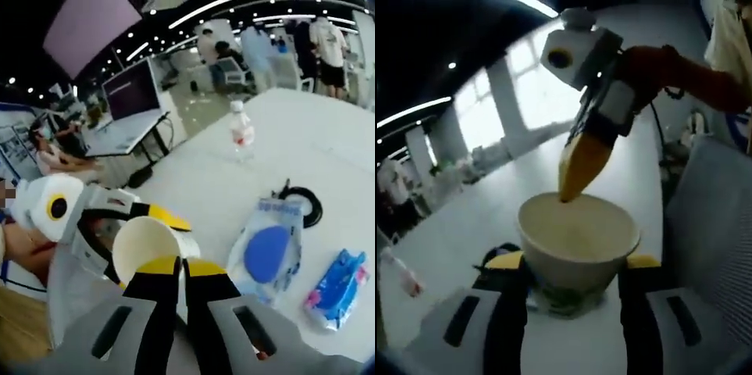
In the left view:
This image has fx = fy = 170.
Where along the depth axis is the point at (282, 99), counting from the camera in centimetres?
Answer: Around 70.1 cm
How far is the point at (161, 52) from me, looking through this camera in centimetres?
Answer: Around 371.7 cm
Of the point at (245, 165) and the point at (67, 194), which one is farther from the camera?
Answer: The point at (245, 165)
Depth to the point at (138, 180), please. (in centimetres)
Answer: Around 54.9 cm
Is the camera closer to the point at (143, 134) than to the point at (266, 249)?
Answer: No
